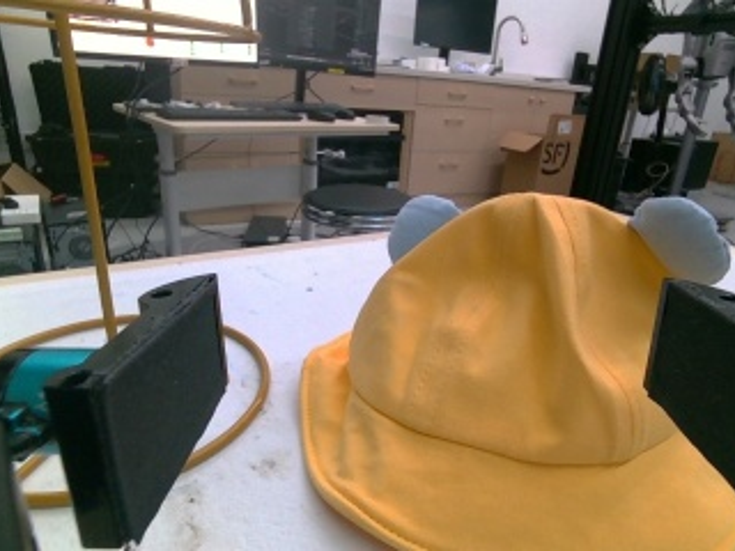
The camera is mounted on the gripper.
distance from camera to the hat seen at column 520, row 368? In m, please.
Around 0.195m.
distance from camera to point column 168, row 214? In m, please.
Around 1.750m.
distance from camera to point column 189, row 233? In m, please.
Around 2.359m.
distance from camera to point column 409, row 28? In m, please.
Around 3.162m.
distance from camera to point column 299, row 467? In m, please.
Around 0.218m.
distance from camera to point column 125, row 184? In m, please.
Around 2.451m.
